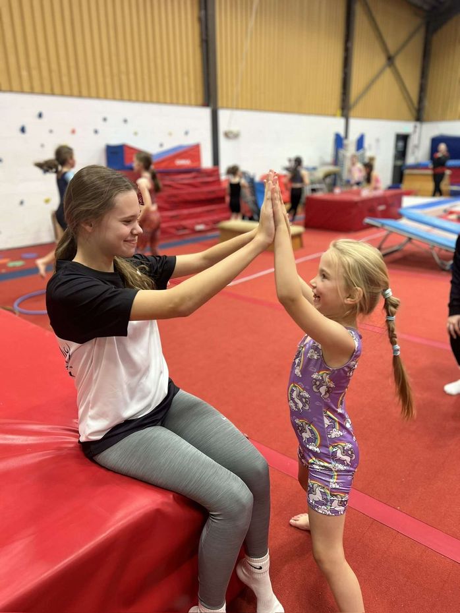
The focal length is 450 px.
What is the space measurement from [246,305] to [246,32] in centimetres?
856

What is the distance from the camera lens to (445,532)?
6.06ft

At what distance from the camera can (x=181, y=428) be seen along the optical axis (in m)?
1.53

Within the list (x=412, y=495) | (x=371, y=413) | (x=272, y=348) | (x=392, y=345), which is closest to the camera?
(x=392, y=345)

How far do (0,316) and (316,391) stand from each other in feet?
7.24

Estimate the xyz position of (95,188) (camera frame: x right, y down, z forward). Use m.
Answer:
(-0.39, -0.34, 1.29)

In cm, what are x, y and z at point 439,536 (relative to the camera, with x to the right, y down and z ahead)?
(86, 95, 183)

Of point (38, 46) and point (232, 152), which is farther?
point (232, 152)

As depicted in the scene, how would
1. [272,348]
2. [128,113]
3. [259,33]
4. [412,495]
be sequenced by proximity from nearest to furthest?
1. [412,495]
2. [272,348]
3. [128,113]
4. [259,33]

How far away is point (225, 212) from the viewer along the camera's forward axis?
9.41 meters

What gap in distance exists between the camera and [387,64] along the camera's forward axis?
1546 centimetres

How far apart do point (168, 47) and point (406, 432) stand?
9012 mm

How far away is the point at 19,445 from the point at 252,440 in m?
1.29

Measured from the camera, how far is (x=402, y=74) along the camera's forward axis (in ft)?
53.4

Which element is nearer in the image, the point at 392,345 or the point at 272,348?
the point at 392,345

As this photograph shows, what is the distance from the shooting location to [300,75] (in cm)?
1230

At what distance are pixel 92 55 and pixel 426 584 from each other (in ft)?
29.1

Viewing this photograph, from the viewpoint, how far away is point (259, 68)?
36.0 feet

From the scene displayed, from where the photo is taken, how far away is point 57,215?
467 cm

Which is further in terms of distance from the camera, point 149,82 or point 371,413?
point 149,82

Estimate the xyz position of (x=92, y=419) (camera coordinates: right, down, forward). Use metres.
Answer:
(-0.44, 0.36, 1.41)

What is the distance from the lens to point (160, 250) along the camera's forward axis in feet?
24.3

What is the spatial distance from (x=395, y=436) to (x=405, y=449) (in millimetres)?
116
